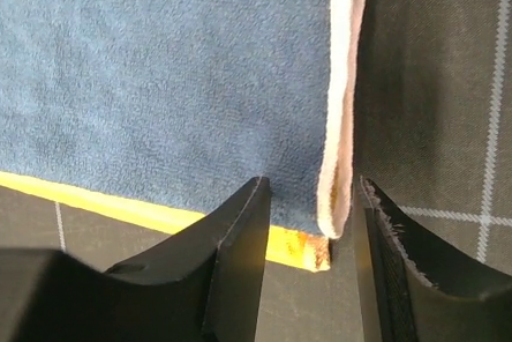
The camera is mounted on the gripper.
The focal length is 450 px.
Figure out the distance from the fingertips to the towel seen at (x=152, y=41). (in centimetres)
Measured at the fingertips, my distance to the towel seen at (x=152, y=41) is 8.3 centimetres.

